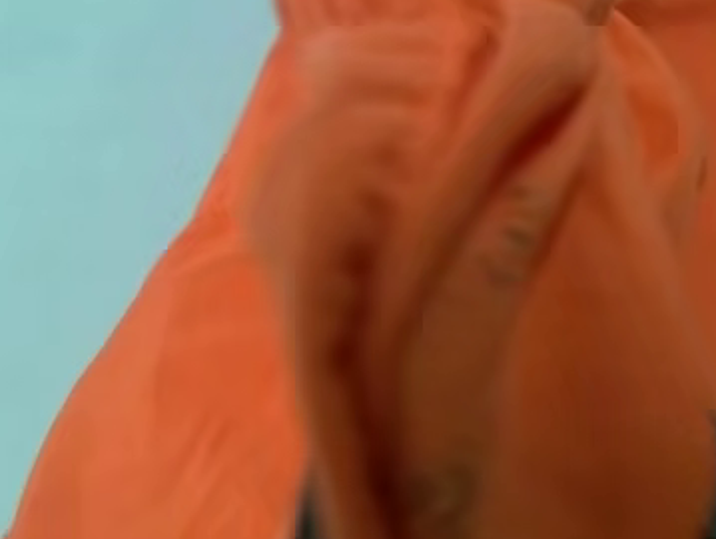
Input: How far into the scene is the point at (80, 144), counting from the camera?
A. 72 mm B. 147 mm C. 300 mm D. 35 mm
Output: C
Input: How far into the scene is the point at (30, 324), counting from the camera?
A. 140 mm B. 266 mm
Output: B
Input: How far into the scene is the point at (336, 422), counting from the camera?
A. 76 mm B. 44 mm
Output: A
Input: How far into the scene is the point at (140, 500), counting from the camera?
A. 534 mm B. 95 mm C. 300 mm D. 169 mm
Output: D
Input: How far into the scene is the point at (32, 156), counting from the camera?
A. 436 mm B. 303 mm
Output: B
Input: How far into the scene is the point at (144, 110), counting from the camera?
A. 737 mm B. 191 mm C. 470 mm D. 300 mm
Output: D
